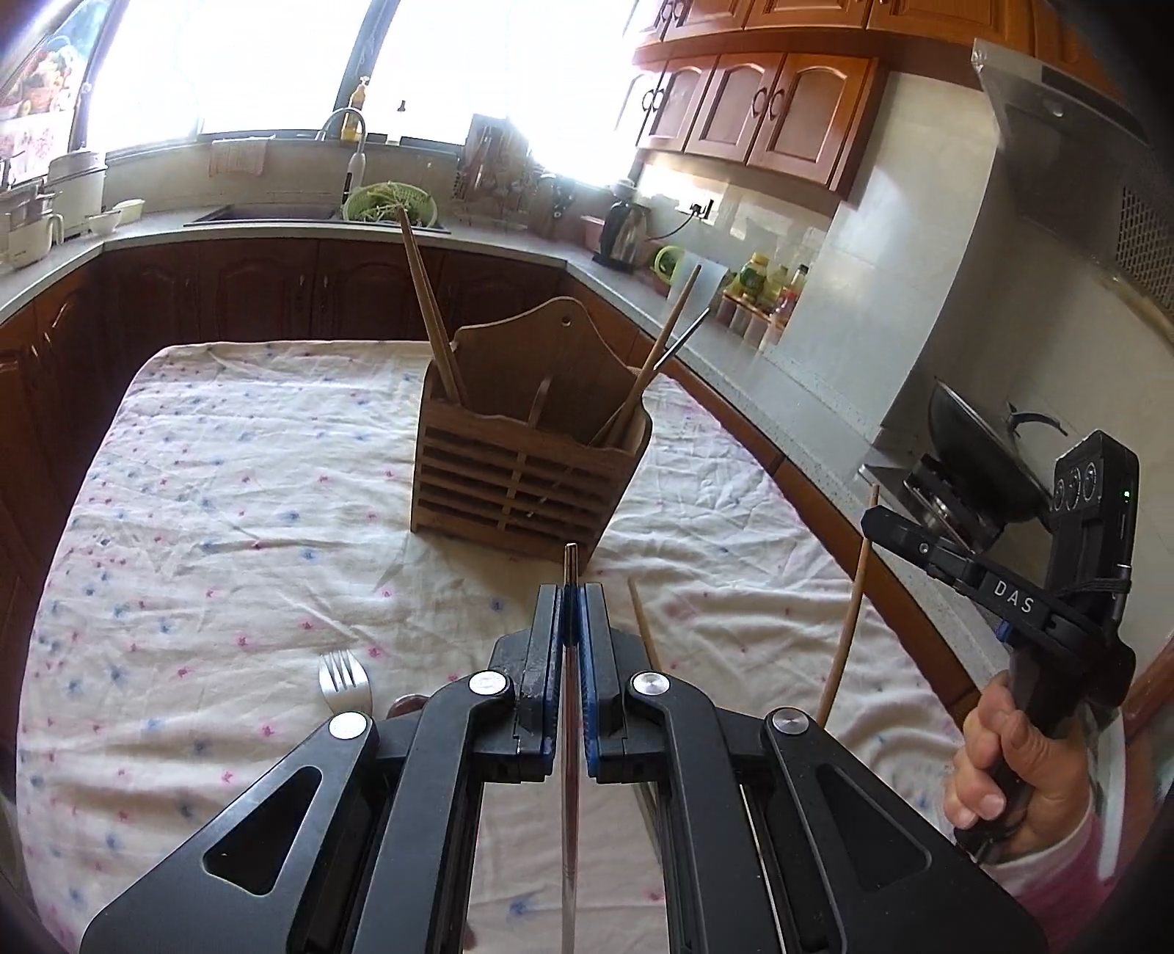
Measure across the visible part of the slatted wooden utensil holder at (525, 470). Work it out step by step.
Real span: about 19.1 cm
Opposite edges: (508, 551), (559, 298)
Span in the image = sqrt((559 - 508)^2 + (551 - 298)^2) = 258 px
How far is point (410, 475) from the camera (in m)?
0.386
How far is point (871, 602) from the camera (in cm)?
43.6
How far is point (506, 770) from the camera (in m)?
0.063
